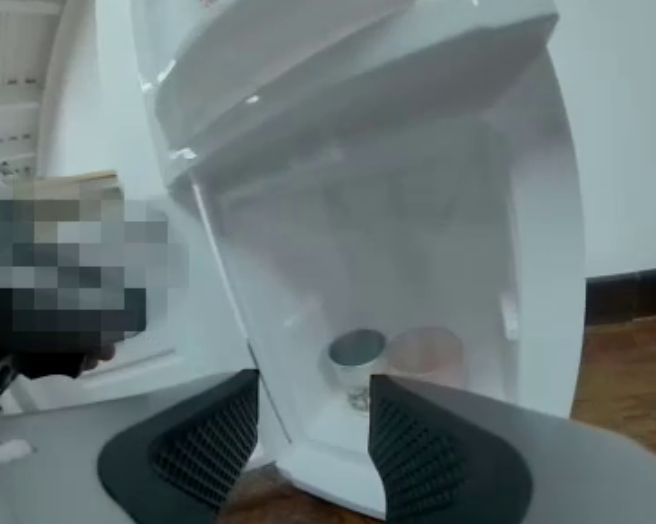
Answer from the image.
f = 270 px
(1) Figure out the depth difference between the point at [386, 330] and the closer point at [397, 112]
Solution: About 26.1 centimetres
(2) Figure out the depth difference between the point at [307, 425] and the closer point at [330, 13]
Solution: About 23.9 centimetres
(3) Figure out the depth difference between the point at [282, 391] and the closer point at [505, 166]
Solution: About 17.7 centimetres
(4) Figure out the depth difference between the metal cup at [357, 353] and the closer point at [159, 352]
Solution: About 6.6 centimetres
